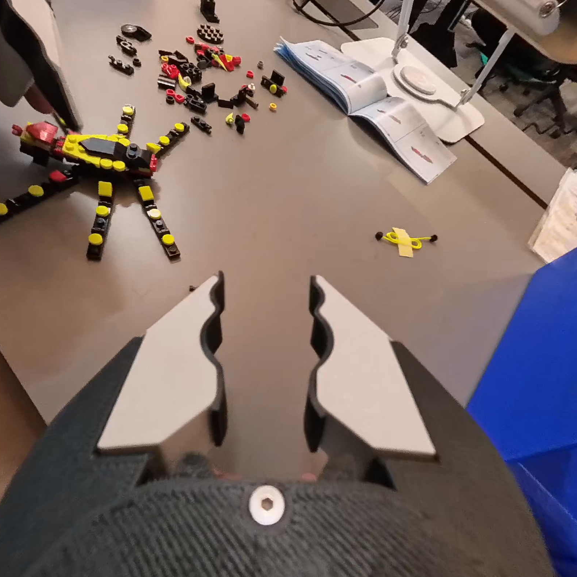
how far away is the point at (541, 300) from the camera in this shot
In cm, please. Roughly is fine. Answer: 28 cm.
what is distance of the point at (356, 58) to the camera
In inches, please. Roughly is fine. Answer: 18 in or so.
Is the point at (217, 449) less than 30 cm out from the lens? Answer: yes
